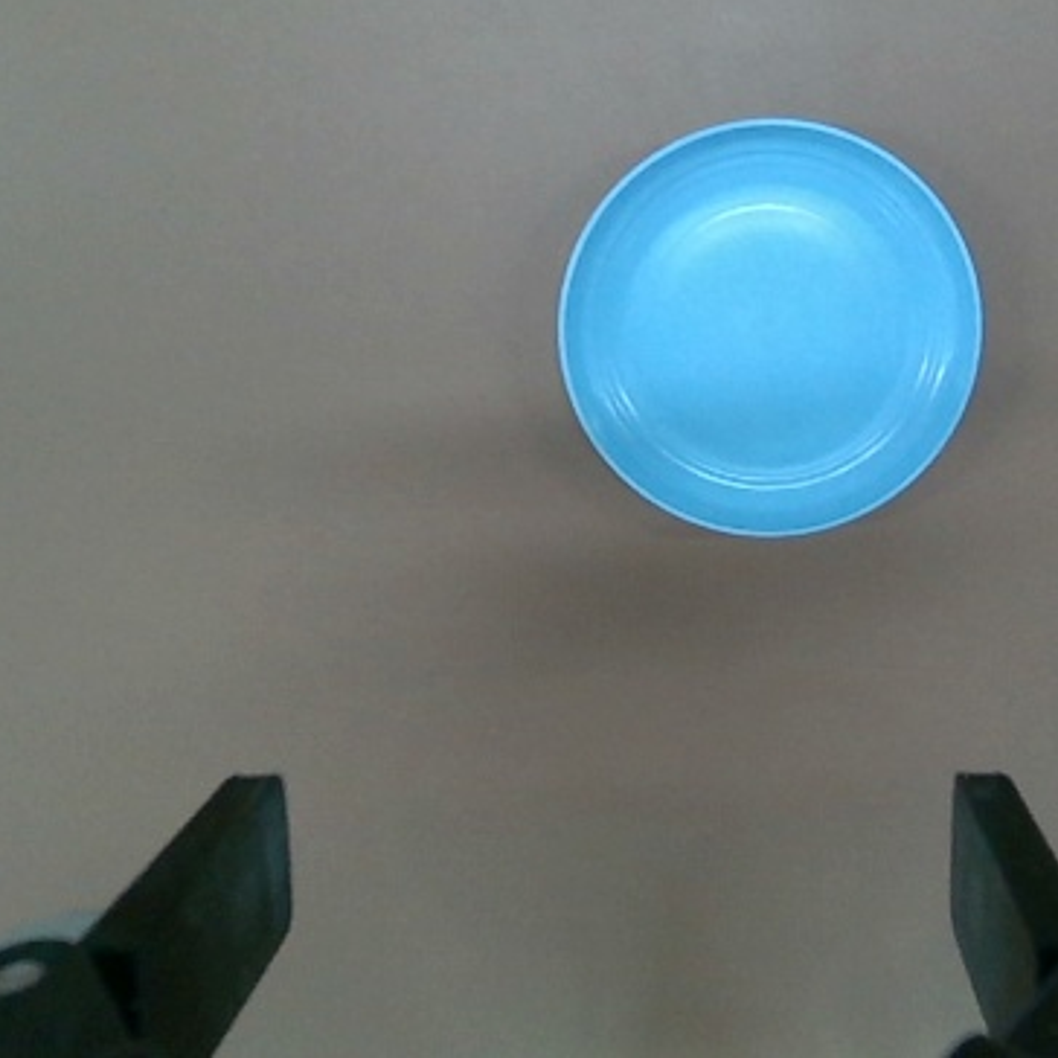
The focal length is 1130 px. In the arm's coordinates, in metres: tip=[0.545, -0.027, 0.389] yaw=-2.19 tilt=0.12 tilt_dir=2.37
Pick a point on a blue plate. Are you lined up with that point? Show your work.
Blue plate: pixel (774, 309)
Where the gripper would land: (688, 336)
Gap right in the picture: about 0.042 m
Gap up in the picture: about 0.012 m
Picture right, in the arm's axes = (cos(yaw), sin(yaw)) = (cos(-2.19), sin(-2.19)) = (-0.580, -0.814)
Picture up, in the arm's axes = (-sin(yaw), cos(yaw)) = (0.814, -0.580)
Move = gap right * picture right + gap up * picture up = 0.042 * (-0.580, -0.814) + 0.012 * (0.814, -0.580) = (-0.015, -0.041) m
Target = tip + move = (0.545, -0.027) + (-0.015, -0.041) = (0.530, -0.068) m
Length of the move = sqrt((-0.015)^2 + (-0.041)^2) = 0.044 m
Lined up (within 0.02 m)? 0.044 >= 0.02, so no
